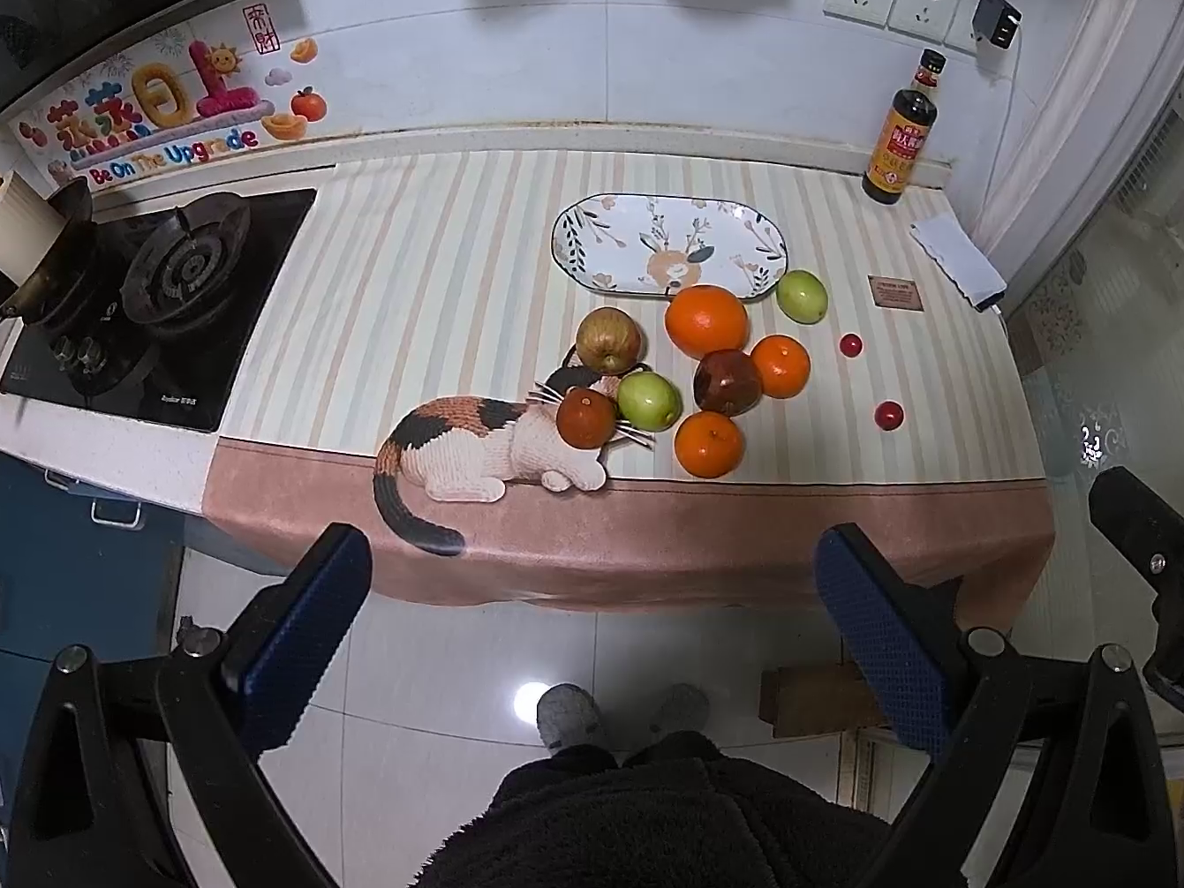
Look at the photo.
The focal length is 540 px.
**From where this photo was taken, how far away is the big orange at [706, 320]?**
51.6 centimeters.

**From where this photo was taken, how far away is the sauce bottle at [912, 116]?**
55.6 centimeters.

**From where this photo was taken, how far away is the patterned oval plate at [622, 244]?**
63.4 centimeters.

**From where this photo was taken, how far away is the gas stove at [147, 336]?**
58.6 centimeters.

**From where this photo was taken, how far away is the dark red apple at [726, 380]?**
48.3 centimeters.

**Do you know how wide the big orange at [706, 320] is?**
8.1 centimeters.

